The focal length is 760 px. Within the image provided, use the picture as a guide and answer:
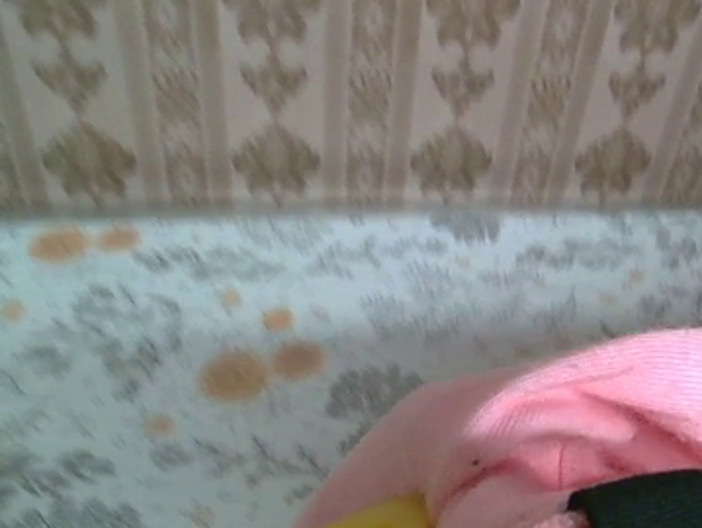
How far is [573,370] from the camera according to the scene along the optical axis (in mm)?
82

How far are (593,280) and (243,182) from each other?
0.286 metres

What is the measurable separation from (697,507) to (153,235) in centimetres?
54.8

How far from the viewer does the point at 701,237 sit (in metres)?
0.599

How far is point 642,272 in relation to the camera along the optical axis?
565mm

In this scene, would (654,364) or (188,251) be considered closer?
(654,364)

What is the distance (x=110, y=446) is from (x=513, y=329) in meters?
0.263

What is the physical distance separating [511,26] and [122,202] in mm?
334

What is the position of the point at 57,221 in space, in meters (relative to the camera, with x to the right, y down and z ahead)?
(-0.215, -0.031, 0.585)

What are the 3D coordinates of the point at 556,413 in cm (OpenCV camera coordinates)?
(2.3, 1.7, 8.4)

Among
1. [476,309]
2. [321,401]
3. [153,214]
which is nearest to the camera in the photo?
[321,401]

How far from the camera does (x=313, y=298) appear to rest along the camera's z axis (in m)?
0.535

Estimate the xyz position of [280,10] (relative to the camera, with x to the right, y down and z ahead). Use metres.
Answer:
(-0.048, -0.175, 0.532)

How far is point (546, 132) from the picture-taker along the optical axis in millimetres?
610

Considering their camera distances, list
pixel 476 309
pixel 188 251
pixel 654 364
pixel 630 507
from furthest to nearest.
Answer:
pixel 188 251 → pixel 476 309 → pixel 654 364 → pixel 630 507

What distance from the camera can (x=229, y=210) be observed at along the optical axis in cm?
61.0

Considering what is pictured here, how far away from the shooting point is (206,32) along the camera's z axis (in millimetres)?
540

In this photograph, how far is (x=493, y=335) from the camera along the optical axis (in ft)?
1.680

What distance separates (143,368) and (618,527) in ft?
1.484

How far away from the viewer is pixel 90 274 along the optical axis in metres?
0.545

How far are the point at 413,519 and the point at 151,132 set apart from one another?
0.543m

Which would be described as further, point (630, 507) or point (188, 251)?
point (188, 251)
